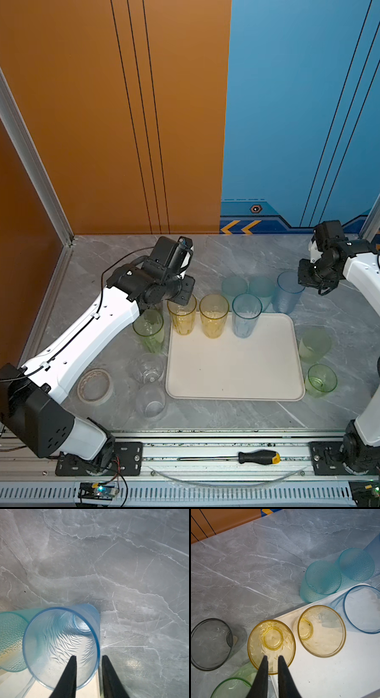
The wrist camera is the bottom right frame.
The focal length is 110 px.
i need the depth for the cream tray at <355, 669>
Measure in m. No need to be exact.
Maybe 0.32m.
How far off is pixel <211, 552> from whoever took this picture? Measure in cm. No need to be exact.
36cm from the camera.
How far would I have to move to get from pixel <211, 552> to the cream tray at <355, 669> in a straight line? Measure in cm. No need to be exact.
The distance is about 58cm.
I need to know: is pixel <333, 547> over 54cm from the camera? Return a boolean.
False
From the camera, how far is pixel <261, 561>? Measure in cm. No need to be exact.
37cm, roughly.
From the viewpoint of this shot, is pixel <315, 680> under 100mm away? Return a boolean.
False
